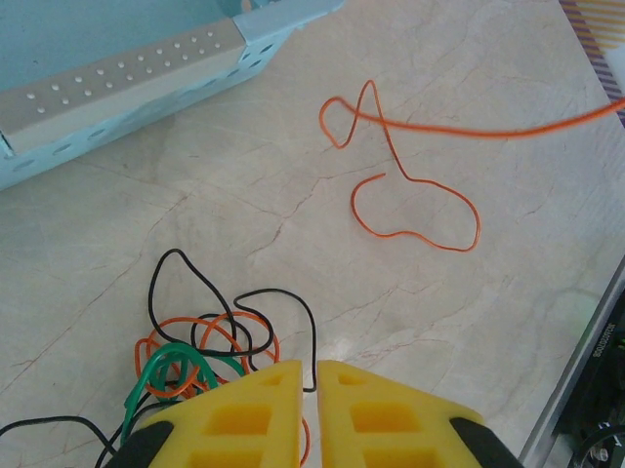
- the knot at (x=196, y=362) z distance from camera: 0.165 meters
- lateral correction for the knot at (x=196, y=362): left
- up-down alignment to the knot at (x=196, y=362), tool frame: down 0.049 meters
